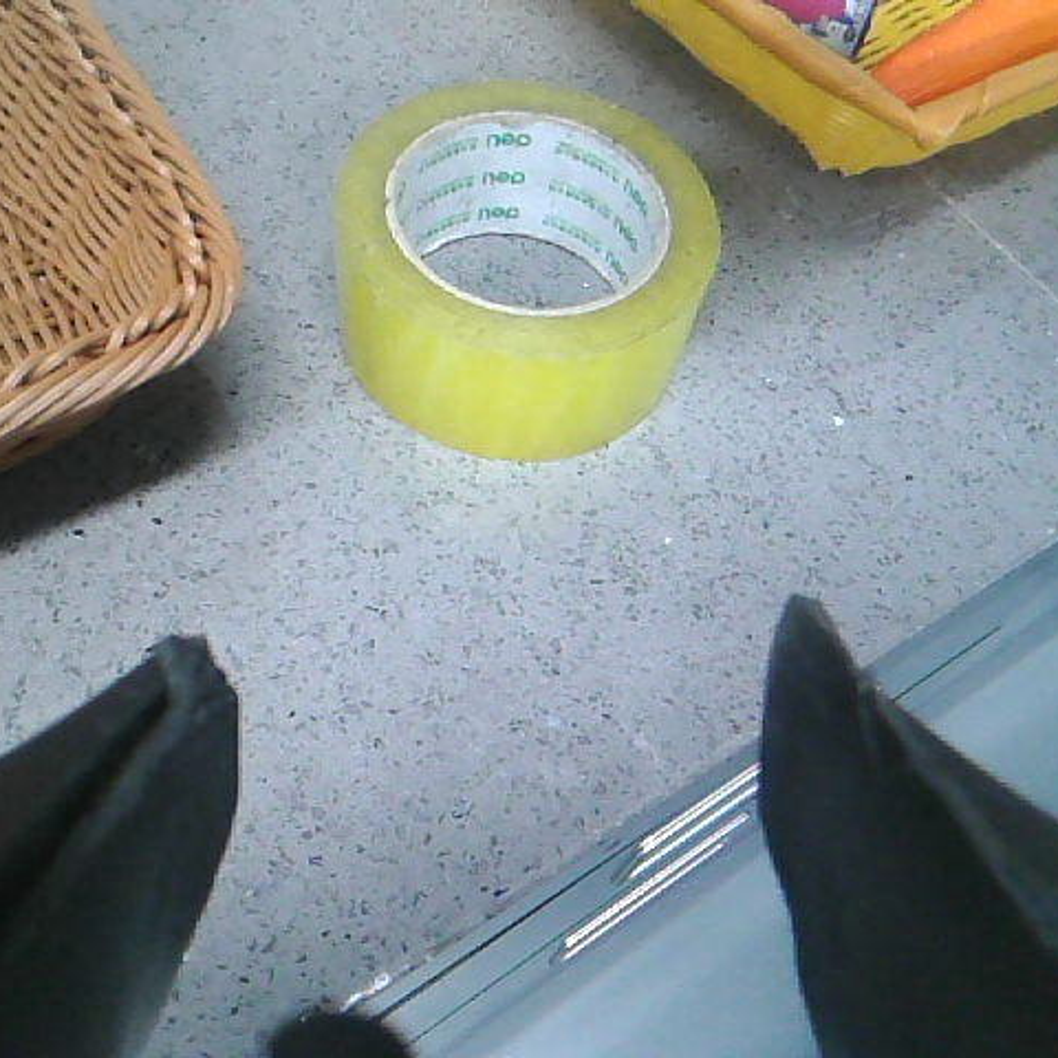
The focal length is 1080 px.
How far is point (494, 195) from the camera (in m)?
0.36
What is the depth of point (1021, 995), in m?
0.07
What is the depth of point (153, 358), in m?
0.24
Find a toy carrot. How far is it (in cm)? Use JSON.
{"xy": [992, 34], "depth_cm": 39.7}
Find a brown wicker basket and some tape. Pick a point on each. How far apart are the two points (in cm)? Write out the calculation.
Brown wicker basket: at (31, 254), depth ≈ 32.1 cm
Tape: at (541, 164), depth ≈ 34.4 cm
Gap in the image plane ≈ 15.4 cm
Depth gap = 34.4 − 32.1 = 2.3 cm
Distance = √(gap in the image plane² + depth gap²) = √(15.4² + 2.3²) = 15.6 cm
